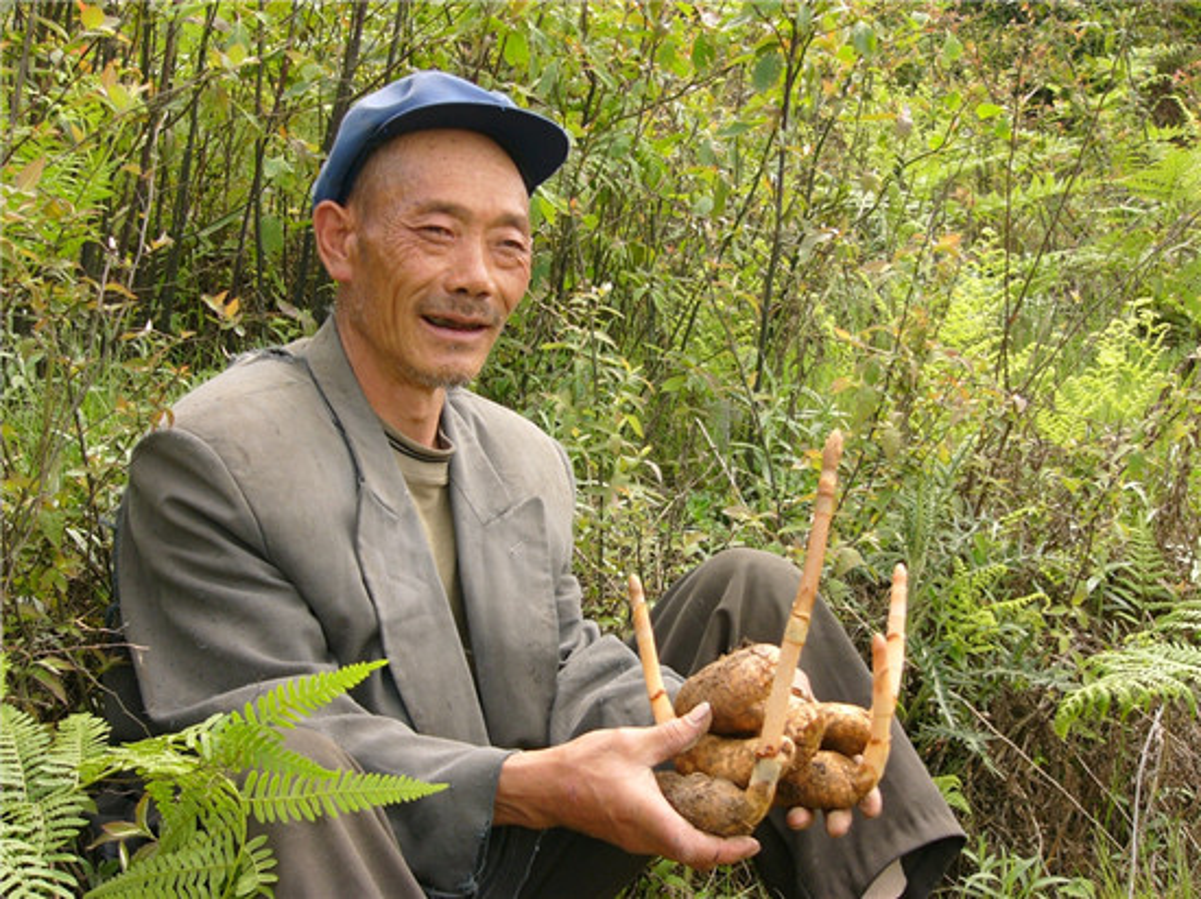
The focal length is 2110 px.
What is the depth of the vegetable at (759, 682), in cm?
144.0
